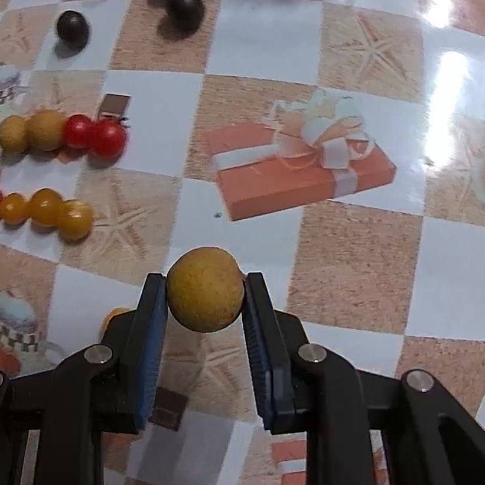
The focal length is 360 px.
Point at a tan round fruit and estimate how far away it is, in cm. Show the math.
Location: (203, 282)
Opposite edges: (204, 247), (204, 332)
Size in the image = 332 - 247 = 85 px
Physical size: about 2.8 cm
Distance = focal length * physical size / size in the image = 360 * 2.8 / 85 = 11.9 cm
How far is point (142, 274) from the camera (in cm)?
19.4
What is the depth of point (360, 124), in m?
0.184
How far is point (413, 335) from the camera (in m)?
0.158
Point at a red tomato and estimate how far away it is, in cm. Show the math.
Location: (108, 141)
Opposite edges: (102, 157), (115, 120)
Size in the image = sqrt((115 - 102)^2 + (157 - 120)^2) = 39 px
Physical size: about 2.2 cm
Distance = focal length * physical size / size in the image = 360 * 2.2 / 39 = 20.3 cm
